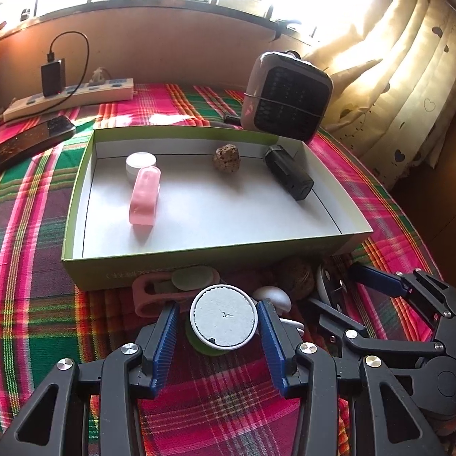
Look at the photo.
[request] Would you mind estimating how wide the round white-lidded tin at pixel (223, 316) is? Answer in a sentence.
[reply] Measured across, the round white-lidded tin at pixel (223, 316) comes to 34 millimetres.
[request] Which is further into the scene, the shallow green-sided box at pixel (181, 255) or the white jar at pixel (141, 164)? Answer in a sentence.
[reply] Comparing how far the shallow green-sided box at pixel (181, 255) and the white jar at pixel (141, 164) are from the camera, the farther is the white jar.
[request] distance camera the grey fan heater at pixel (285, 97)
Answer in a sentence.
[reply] The camera is separated from the grey fan heater at pixel (285, 97) by 233 millimetres.
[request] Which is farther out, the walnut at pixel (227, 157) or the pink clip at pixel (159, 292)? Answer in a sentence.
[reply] Measured from the camera, the farther of the walnut at pixel (227, 157) and the pink clip at pixel (159, 292) is the walnut.
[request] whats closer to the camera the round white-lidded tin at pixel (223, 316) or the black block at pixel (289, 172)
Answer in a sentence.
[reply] Comparing the round white-lidded tin at pixel (223, 316) with the black block at pixel (289, 172), the nearer to the camera is the round white-lidded tin.
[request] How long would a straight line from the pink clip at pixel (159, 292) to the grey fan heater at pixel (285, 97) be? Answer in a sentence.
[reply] The 3D distance between the pink clip at pixel (159, 292) and the grey fan heater at pixel (285, 97) comes to 276 millimetres.
